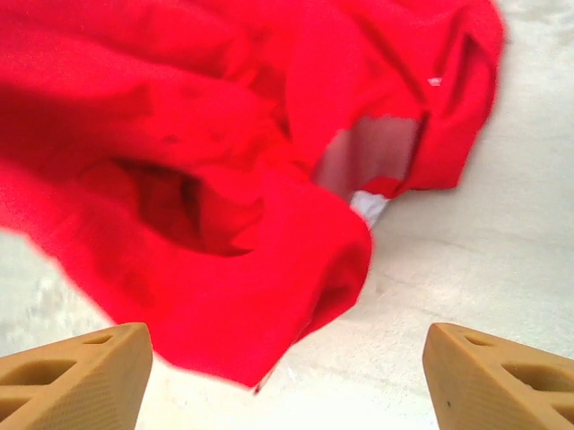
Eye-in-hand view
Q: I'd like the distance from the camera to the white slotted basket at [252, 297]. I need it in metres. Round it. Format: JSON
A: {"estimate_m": null}
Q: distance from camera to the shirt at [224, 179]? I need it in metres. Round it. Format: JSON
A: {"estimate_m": 0.22}
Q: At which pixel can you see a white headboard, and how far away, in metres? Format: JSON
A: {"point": null, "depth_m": null}
